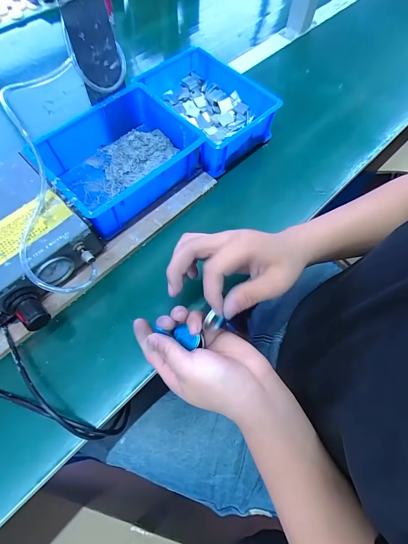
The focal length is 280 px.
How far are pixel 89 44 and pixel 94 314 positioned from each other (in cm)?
32.8

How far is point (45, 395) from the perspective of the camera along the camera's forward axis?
0.32 metres

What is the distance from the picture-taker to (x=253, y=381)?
10.50 inches

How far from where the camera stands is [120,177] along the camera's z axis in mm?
411

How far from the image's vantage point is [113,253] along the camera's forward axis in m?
0.38

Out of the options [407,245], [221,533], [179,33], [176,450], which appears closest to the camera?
[407,245]

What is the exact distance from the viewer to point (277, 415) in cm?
26.0

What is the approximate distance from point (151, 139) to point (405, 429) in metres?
0.43

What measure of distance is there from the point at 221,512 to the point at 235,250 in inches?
17.70

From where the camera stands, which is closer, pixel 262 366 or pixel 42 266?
pixel 262 366

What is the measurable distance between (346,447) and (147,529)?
1.660 ft

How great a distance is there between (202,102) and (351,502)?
0.57 m

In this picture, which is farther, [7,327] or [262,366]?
[7,327]

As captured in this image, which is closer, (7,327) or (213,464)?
(7,327)

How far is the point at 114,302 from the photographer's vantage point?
14.85 inches

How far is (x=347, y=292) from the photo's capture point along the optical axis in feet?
1.01

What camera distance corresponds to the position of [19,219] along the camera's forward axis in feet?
1.06

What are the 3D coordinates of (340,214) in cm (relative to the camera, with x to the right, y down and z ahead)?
(17.6, -7.4, 36.2)

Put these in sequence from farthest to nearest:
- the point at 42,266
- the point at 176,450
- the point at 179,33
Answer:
the point at 179,33 > the point at 176,450 > the point at 42,266

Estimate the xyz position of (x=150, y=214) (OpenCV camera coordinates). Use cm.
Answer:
(-7.7, -8.2, 40.5)

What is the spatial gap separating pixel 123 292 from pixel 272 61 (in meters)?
0.54

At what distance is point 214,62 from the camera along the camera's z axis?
0.47 meters

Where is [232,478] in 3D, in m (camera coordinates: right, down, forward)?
(0.042, 0.310, 0.423)
